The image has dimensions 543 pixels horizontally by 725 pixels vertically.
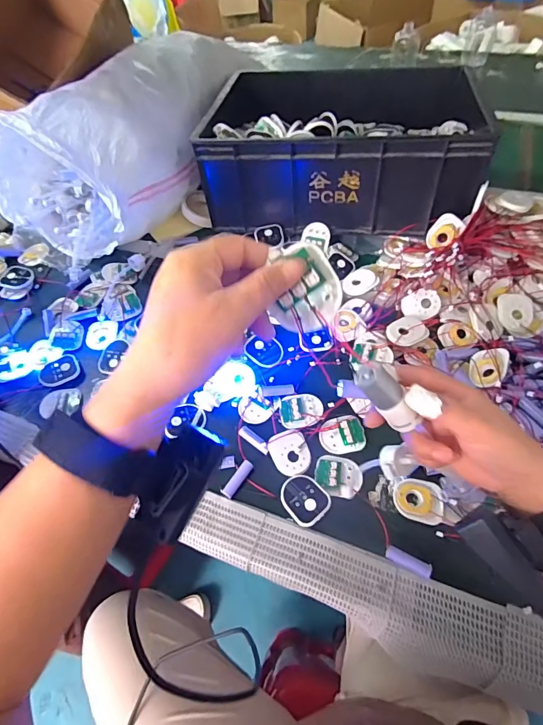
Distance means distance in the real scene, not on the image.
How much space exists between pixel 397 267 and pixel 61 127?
0.587 meters

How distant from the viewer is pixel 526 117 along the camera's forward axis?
966 mm

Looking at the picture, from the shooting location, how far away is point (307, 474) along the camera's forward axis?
0.510 m

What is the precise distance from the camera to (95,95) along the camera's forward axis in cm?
66.8

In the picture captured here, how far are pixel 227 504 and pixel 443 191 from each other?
0.585 m

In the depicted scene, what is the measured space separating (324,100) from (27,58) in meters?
0.710

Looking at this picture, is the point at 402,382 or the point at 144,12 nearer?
the point at 402,382

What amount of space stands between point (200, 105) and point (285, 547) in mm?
806

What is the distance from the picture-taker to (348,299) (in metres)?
0.651

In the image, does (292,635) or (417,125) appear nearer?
(417,125)

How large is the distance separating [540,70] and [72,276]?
137.1 centimetres

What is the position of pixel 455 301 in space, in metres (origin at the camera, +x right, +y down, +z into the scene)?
(0.285, -0.094, 0.622)

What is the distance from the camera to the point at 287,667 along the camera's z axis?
65.8cm

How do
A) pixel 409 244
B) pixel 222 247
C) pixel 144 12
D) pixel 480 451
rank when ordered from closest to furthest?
pixel 222 247
pixel 480 451
pixel 409 244
pixel 144 12

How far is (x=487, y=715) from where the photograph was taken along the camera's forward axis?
0.431m

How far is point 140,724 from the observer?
46.0cm

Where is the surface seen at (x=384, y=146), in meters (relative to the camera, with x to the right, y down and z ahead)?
(0.171, -0.327, 0.609)

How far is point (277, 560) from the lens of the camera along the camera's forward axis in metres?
0.467

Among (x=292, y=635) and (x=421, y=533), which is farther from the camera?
(x=292, y=635)

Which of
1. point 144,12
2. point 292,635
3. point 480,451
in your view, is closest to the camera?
point 480,451

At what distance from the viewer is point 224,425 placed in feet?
1.842

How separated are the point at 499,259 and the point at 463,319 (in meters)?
0.112

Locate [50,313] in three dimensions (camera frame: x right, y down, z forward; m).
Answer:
(-0.376, -0.083, 0.682)
